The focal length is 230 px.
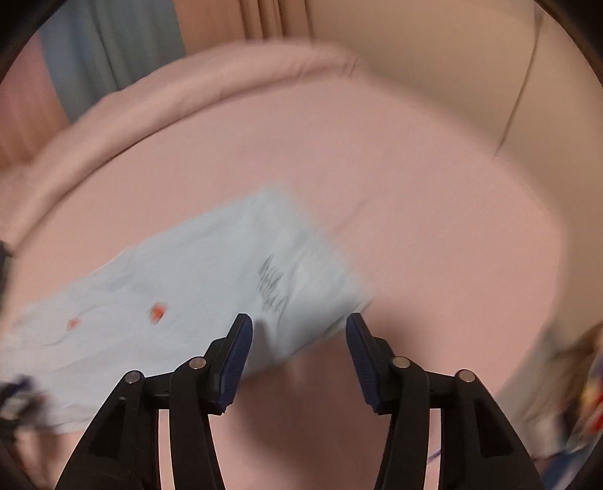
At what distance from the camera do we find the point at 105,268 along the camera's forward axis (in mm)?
209

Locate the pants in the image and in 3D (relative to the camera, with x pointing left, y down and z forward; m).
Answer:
[211,279], at (0.073, 0.020, 0.184)

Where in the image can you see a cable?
(519, 94)

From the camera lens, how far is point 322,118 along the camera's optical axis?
301mm

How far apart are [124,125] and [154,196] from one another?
0.28 meters

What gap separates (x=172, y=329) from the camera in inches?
6.39

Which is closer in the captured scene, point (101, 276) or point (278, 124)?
point (101, 276)

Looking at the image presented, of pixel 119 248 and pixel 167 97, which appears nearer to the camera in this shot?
pixel 119 248

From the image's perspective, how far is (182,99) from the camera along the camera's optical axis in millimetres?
363

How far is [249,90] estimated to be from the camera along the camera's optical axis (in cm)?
40.8

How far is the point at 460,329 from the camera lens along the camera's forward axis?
0.15 metres

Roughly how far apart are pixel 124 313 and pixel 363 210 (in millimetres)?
254

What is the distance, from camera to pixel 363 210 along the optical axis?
0.21 meters

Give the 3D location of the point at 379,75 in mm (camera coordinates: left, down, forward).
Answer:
(-201, -458, 436)

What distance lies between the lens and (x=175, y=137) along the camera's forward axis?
1.155 ft

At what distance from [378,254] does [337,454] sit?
0.16 meters

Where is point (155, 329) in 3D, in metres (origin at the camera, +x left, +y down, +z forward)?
(0.123, 0.063, 0.163)

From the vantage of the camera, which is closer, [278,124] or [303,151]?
[303,151]

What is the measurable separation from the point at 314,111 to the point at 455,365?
375 mm
